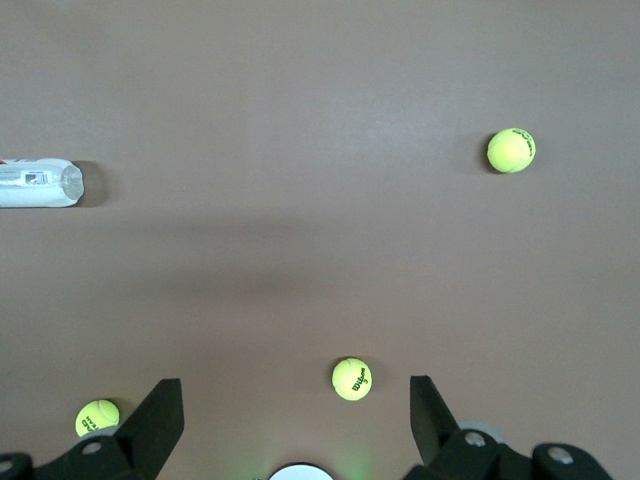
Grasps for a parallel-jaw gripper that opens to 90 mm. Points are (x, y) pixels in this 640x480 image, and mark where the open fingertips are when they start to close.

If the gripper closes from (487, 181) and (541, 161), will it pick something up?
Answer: No

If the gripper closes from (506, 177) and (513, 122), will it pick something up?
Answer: Yes

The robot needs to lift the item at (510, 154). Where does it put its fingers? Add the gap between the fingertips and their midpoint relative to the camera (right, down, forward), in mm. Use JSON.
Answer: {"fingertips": [[506, 177], [508, 122]], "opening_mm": 84, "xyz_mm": [288, -141, 597]}

